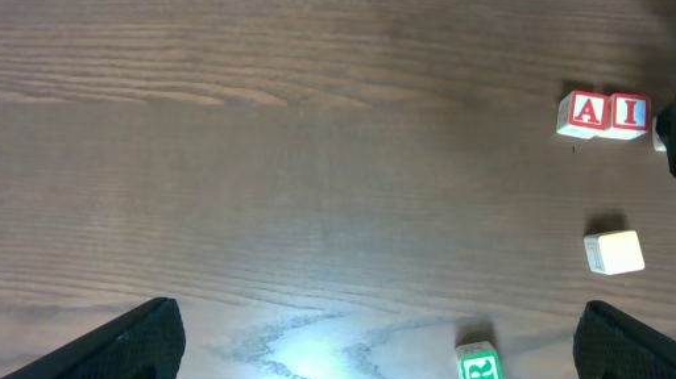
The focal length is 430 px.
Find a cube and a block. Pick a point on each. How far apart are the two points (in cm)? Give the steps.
Cube: at (481, 373), depth ≈ 31.7 cm
Block: at (613, 248), depth ≈ 32.8 cm
Gap across the image ≈ 13.9 cm
Depth gap = 32.8 - 31.7 = 1.1 cm
Total distance = √(gap across the image² + depth gap²) = √(13.9² + 1.1²) = 13.9 cm
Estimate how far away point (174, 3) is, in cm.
41.6
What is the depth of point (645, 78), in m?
0.377
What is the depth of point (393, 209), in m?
0.373
